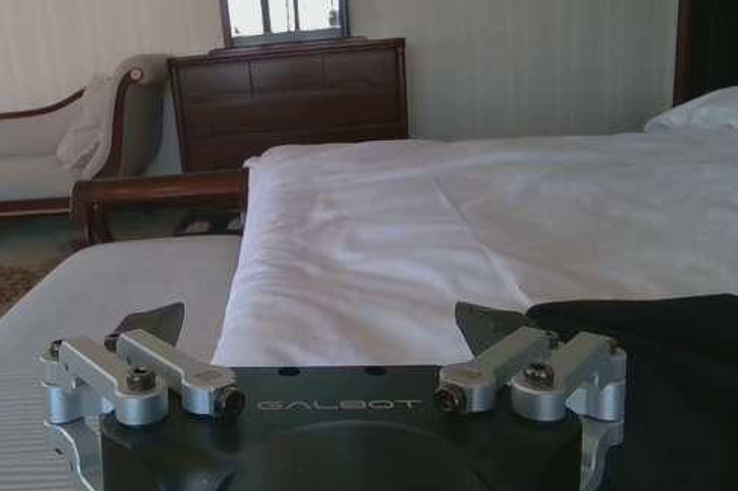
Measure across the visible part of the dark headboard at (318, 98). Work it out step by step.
Physical size ~ 113.5 cm
Edges: (176, 114), (406, 89)
Size in the image = sqrt((406 - 176)**2 + (114 - 89)**2) = 231 px
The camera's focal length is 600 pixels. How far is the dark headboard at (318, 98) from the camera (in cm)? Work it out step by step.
Depth = focal length * physical size / size in the image = 600 * 113.5 / 231 = 294.8 cm
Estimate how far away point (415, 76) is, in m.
3.352
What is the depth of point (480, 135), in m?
3.413
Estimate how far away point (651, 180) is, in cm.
93.6
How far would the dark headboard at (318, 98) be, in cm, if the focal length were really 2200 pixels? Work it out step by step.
Depth = focal length * physical size / size in the image = 2200 * 113.5 / 231 = 1081.0 cm
